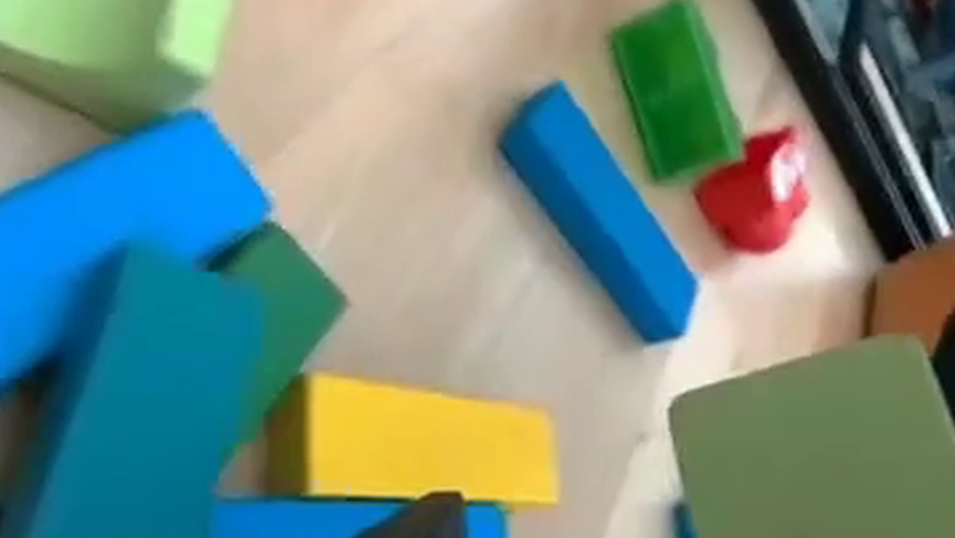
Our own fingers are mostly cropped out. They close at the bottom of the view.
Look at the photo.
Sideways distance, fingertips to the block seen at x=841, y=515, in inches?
right by 0.5
